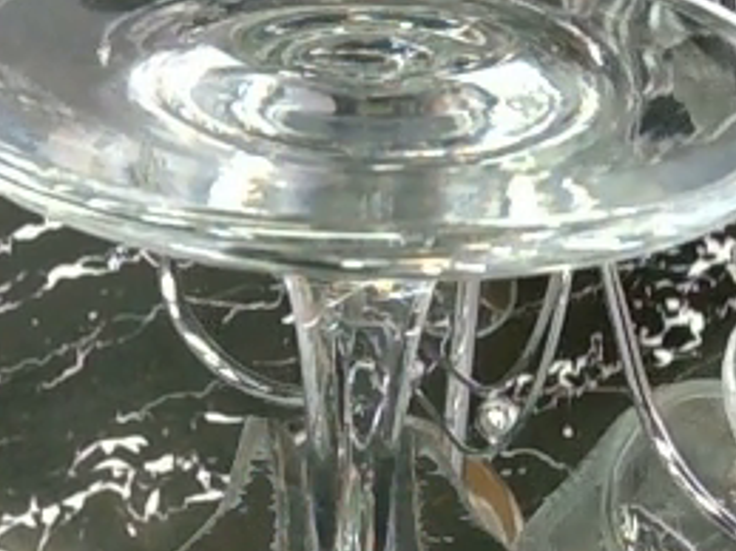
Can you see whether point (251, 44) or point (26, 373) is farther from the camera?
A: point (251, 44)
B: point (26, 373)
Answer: B
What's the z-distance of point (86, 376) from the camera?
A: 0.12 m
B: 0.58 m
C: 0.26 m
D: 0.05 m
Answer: B
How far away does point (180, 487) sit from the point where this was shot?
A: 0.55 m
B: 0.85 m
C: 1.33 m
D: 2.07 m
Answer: A
